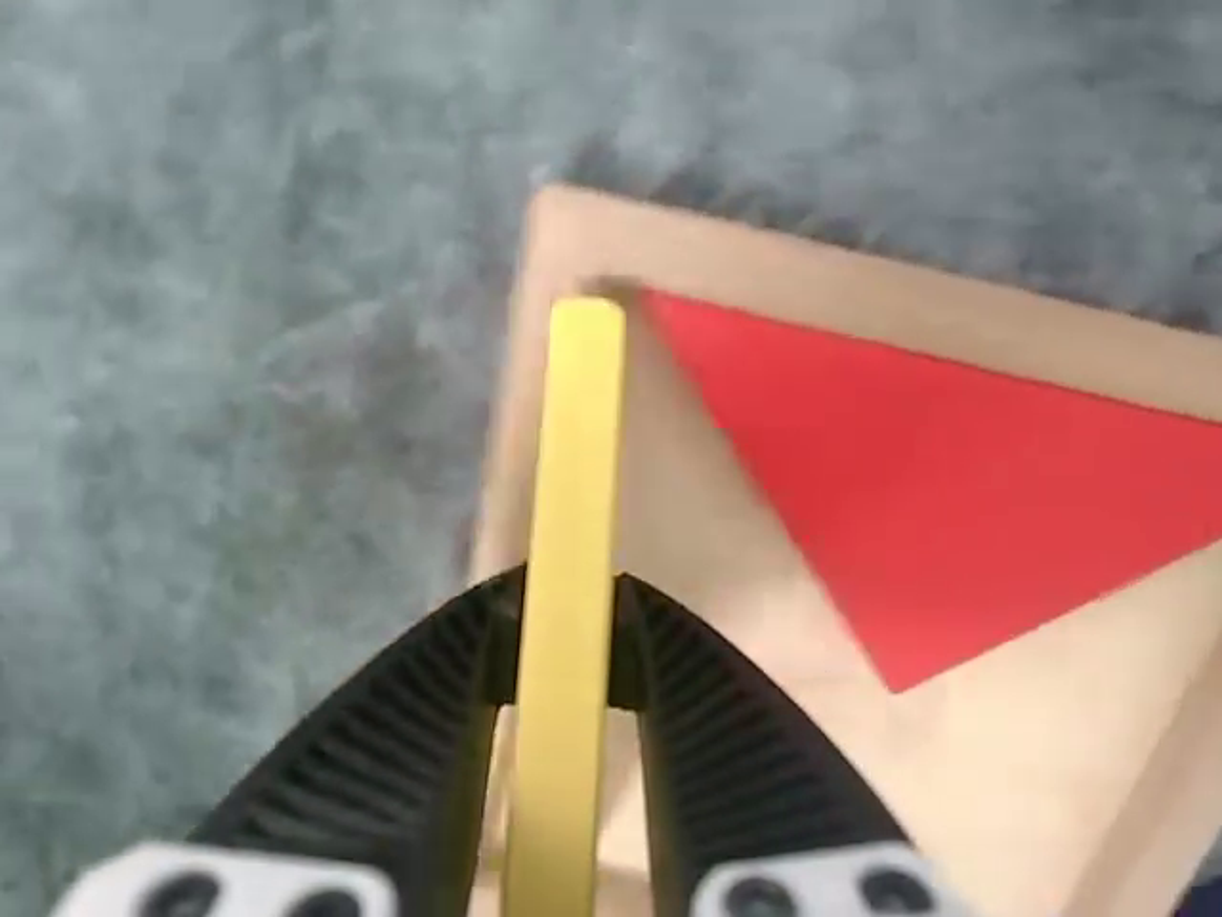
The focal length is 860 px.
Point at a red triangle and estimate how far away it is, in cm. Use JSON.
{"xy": [961, 501], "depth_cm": 11.5}
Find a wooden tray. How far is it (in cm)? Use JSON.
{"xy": [1051, 768], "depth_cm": 13.9}
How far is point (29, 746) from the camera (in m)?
0.157
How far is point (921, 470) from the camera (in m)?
0.114
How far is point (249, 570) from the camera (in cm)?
14.1
